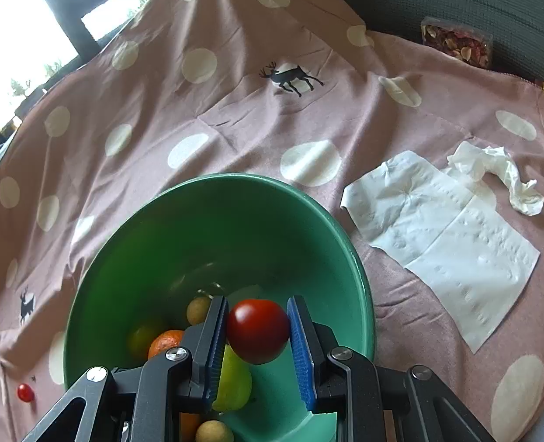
**Tell me the distance between the camera and the point at (282, 146).**
The point at (282, 146) sits 28.9 cm from the camera.

**Work out how far the point at (420, 227) is from the camera's viewpoint.**
The picture puts the point at (420, 227) at a depth of 19.0 cm.

**How far away from the viewer does the point at (264, 169) sit?**
The z-distance from the camera to the point at (264, 169) is 27.7 cm.

**What's the camera depth reading for the point at (467, 232)?**
From where the picture was taken, the point at (467, 232) is about 17.4 cm away.

**Find the distance between the point at (420, 227) and the point at (282, 146).**
A string stretched from the point at (420, 227) to the point at (282, 146) would measure 16.9 cm.

**how far away is the point at (445, 243) from the camera in this shot**
The distance from the camera to the point at (445, 243) is 17.4 cm.

**How far is the point at (229, 208) from where the picture was taken?**
The distance between the lens and the point at (229, 208) is 18.1 cm.

**Give me the depth of the point at (80, 306).**
From where the picture was taken, the point at (80, 306) is about 15.6 cm away.

